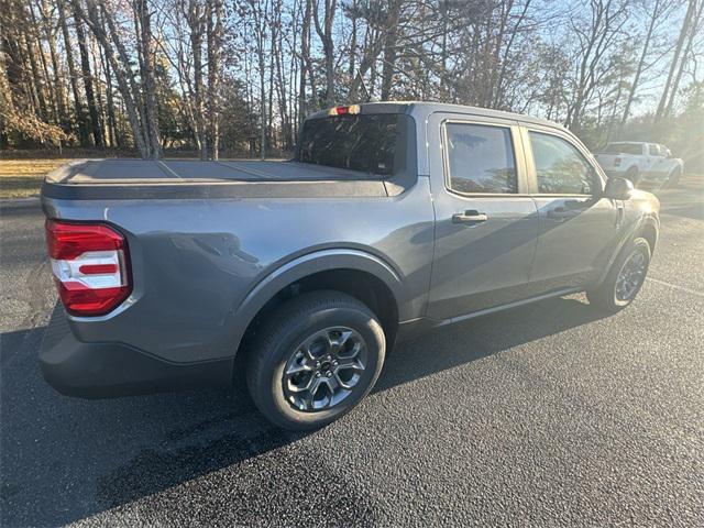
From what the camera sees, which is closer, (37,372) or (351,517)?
(351,517)

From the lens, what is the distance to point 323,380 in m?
2.33

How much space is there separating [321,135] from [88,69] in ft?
71.5

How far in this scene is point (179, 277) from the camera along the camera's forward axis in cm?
174

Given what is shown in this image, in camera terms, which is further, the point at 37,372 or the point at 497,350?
the point at 497,350

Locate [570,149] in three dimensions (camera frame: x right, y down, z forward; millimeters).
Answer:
(1836, -967, 3342)

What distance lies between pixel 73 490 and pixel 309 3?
1193cm

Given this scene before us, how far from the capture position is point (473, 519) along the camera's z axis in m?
1.79

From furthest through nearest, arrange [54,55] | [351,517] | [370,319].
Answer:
1. [54,55]
2. [370,319]
3. [351,517]

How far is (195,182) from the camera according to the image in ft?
6.16

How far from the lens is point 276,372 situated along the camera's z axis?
2113 mm

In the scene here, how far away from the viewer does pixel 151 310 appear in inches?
68.1

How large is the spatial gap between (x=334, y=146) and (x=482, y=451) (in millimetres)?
2359

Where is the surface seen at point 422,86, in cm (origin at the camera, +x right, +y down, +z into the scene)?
(176, -441, 987)

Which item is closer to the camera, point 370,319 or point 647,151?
point 370,319

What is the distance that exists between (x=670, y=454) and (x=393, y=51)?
9576 mm

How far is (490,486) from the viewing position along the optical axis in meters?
1.97

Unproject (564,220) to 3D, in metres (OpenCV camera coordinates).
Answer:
(1.69, -0.34, 3.15)

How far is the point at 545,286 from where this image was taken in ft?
10.8

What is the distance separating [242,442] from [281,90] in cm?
2032

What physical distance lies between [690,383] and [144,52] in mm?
12071

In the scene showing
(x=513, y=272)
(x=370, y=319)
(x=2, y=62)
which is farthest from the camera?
(x=2, y=62)

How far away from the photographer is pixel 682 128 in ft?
92.8
